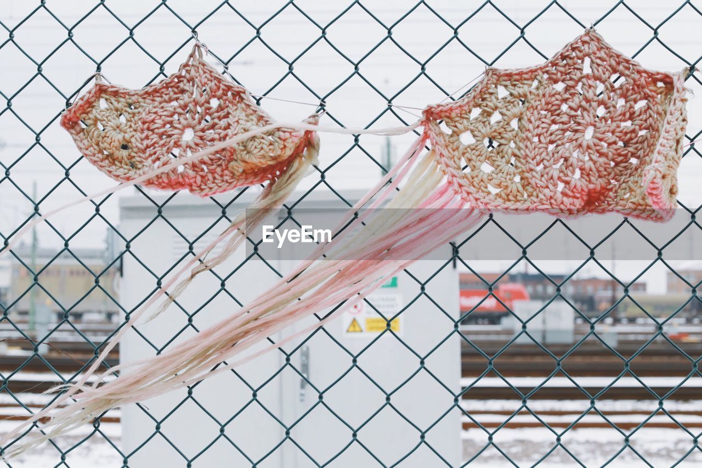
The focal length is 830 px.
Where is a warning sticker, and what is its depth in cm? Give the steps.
Position in the image: (371, 317)
Edge pixels: (342, 329), (401, 303)
Apparent size = √((401 - 342)² + (329 - 303)²) = 64 px
True size ≈ 30.0 cm
Distance = focal length · true size / apparent size = 830 · 30.0 / 64 = 389.1 cm
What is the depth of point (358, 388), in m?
3.851
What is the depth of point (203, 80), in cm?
211.1
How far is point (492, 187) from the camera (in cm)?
206.0
